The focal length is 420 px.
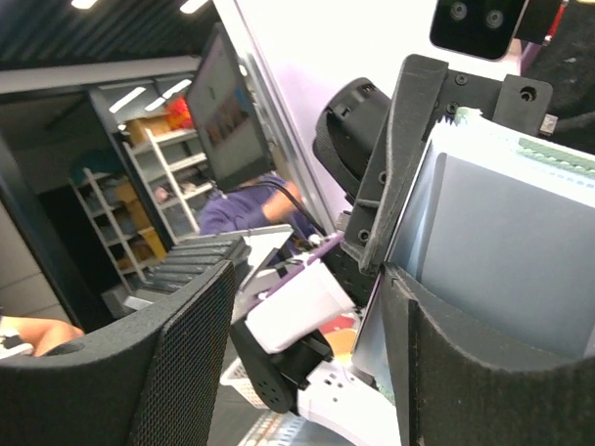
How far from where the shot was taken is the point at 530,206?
10.8 cm

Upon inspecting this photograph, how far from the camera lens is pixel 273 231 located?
66.2 cm

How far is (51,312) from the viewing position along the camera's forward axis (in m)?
3.86

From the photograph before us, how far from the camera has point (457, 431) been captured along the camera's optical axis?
0.07 metres

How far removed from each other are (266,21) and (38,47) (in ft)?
12.58

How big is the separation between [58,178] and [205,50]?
4.30 meters

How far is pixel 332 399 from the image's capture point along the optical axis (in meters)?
0.47

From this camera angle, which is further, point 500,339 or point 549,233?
point 549,233

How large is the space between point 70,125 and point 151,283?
13.918 feet

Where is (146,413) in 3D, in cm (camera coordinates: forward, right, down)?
(7.8, -2.7, 3.4)

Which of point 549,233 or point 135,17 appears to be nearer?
point 549,233

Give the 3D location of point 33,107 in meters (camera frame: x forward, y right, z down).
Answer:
(4.063, -2.459, -1.088)

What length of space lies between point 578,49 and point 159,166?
427.7 centimetres

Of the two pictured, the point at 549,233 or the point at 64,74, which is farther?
the point at 64,74

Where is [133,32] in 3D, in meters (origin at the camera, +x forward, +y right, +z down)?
(4.040, -1.543, -1.802)

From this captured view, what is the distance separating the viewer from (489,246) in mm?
117

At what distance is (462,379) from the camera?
6.2 centimetres

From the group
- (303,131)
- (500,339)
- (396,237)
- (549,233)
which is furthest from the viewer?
(303,131)

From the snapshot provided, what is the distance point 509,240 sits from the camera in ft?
0.37

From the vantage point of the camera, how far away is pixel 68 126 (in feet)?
14.48

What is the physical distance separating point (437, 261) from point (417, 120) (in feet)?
0.26

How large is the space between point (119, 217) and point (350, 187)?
15.056ft

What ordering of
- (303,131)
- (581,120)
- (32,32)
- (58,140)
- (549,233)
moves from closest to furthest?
(549,233) < (581,120) < (303,131) < (32,32) < (58,140)
